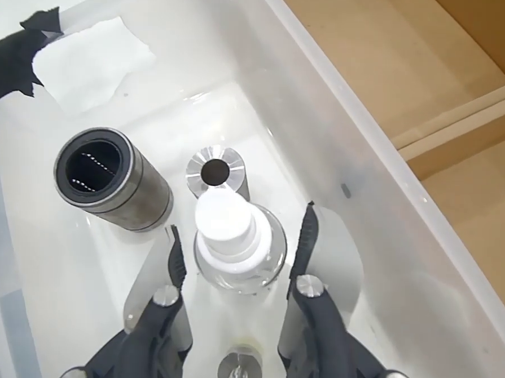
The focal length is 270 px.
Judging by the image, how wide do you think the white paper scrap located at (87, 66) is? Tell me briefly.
roughly 45 millimetres

